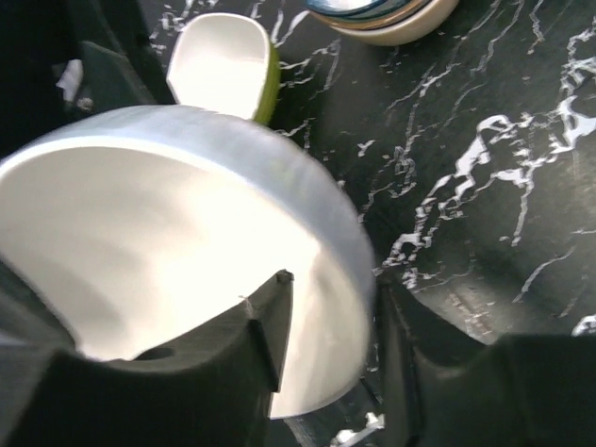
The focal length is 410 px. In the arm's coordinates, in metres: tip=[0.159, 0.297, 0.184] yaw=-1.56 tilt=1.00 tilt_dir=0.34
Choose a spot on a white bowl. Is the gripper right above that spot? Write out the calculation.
White bowl: pixel (385, 37)
Where the gripper would land: (332, 278)
Error right in the picture ≈ -0.021 m (measured parallel to the ground, though from here the point appears right of the landing spot)
Error up in the picture ≈ 0.148 m
Picture right, in the arm's axes = (cos(yaw), sin(yaw)) = (cos(-1.56), sin(-1.56)) = (0.011, -1.000)
Picture up, in the arm's axes = (-sin(yaw), cos(yaw)) = (1.000, 0.011)
Move = error right · picture right + error up · picture up = -0.021 · (0.011, -1.000) + 0.148 · (1.000, 0.011) = (0.148, 0.023) m
New position = tip + move = (0.159, 0.297) + (0.148, 0.023) = (0.307, 0.320) m
Length of the move = √(0.148² + 0.023²) = 0.150 m
Lined up (within 0.02 m)? 0.150 ≥ 0.02, so no
